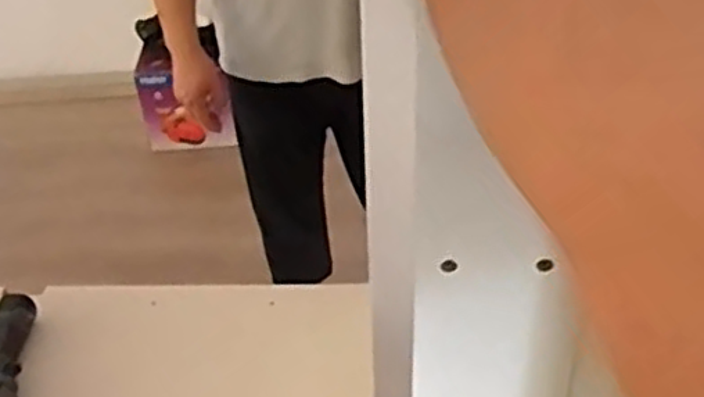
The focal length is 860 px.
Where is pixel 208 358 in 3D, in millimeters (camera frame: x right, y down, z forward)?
(-186, 206, 1082)

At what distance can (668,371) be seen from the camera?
20.2cm

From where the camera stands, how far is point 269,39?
156.9cm

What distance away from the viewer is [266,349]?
108.3 centimetres

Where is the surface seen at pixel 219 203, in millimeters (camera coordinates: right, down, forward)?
(-426, 17, 2713)

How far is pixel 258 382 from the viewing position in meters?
1.038

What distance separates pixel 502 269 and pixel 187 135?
2.422m

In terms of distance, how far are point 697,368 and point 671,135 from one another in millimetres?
53

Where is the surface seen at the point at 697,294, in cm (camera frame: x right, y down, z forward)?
(7.7, 2.2, 20.1)

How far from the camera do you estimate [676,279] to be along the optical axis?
0.204m

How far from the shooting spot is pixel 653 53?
0.203m

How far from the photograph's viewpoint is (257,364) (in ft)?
3.486

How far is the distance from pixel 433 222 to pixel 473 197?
0.032 metres

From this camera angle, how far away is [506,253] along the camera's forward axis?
0.608m

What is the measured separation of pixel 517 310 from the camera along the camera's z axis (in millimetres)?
645

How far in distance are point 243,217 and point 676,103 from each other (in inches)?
98.89
